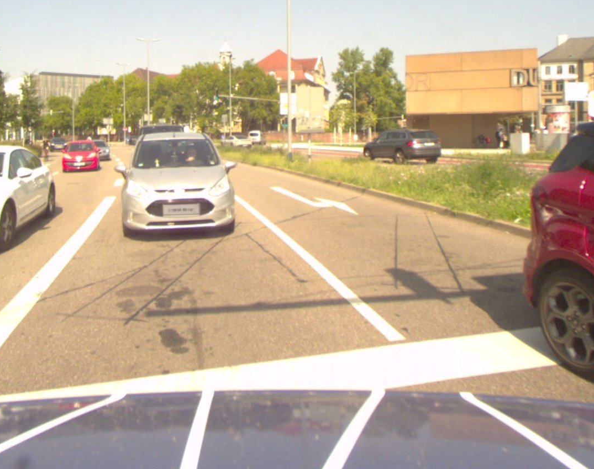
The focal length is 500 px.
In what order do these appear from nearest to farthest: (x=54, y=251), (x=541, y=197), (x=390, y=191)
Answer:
1. (x=541, y=197)
2. (x=54, y=251)
3. (x=390, y=191)

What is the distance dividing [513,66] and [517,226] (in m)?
40.2

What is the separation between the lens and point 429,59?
132 ft

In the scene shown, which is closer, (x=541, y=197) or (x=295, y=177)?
(x=541, y=197)

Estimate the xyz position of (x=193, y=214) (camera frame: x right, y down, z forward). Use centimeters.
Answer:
(-158, -29, 739)

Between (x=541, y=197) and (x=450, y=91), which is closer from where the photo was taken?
(x=541, y=197)

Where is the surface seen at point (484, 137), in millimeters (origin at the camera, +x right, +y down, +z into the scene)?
(14968, -8251, 43906)

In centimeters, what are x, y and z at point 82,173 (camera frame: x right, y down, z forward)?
(-1000, -273, 2192)

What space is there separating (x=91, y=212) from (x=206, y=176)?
4.03 metres

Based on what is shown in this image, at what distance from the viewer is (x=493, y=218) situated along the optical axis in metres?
4.13

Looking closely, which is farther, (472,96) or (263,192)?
(472,96)

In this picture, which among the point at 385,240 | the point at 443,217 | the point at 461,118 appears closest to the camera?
the point at 385,240

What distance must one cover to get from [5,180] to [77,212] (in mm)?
3889

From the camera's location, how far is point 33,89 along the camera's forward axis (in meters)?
35.6

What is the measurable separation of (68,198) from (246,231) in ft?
22.6

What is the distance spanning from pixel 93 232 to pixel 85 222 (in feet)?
3.72

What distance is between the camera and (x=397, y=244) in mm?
7646

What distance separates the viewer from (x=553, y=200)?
3566 millimetres

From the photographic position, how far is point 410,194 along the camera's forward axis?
36.5ft

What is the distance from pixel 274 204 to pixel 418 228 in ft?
12.4

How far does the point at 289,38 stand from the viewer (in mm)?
21613

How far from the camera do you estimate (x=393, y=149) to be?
2436cm

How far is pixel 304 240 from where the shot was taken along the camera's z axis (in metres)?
7.90
